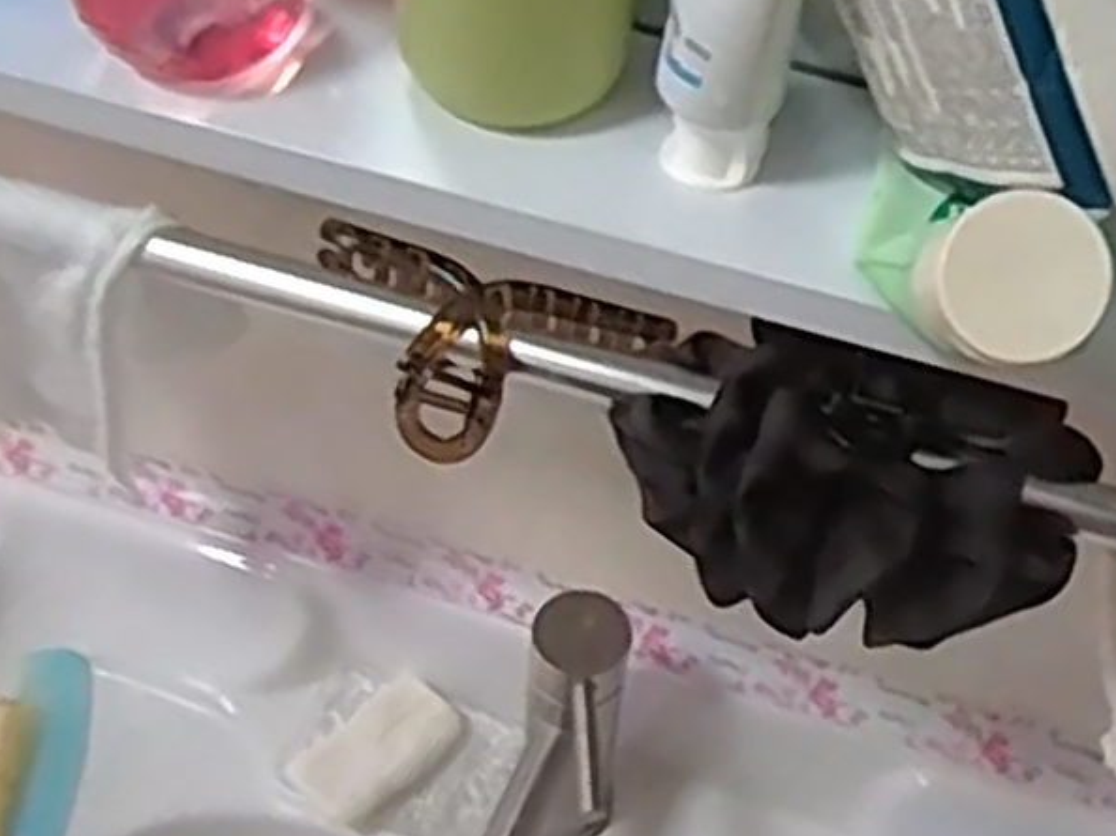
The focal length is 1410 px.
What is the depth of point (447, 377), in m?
0.446
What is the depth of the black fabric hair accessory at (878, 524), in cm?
44.5
